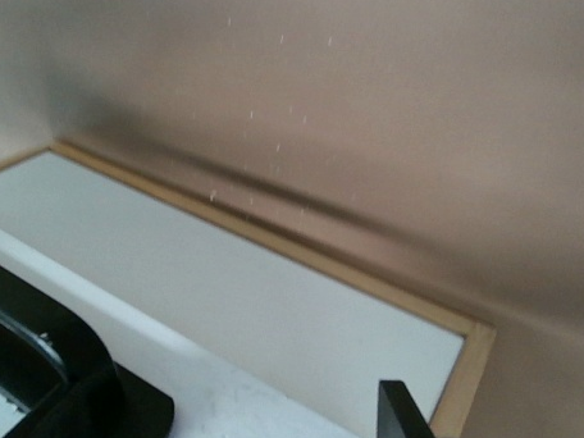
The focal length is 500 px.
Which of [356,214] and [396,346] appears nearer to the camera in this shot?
[396,346]

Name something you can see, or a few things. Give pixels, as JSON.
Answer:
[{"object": "handle", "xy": [10, 329]}]

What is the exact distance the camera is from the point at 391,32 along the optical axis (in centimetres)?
19.9

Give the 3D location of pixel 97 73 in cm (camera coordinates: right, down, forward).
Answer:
(-12.4, -9.3, 30.8)

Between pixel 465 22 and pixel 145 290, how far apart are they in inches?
7.63

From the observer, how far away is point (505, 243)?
0.220 meters

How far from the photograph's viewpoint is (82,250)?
0.926 feet

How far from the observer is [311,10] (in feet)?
0.696

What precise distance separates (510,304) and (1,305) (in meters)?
0.210

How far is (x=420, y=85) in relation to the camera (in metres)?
0.204

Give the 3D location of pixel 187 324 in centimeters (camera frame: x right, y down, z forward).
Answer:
(-5.1, 5.1, 24.0)

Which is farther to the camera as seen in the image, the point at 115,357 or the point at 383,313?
the point at 383,313

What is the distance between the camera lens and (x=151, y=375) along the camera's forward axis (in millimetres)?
171

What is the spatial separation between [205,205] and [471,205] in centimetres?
16.3

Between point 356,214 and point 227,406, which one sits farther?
point 356,214

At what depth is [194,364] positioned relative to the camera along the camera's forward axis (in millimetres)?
175

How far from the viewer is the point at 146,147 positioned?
0.319 meters
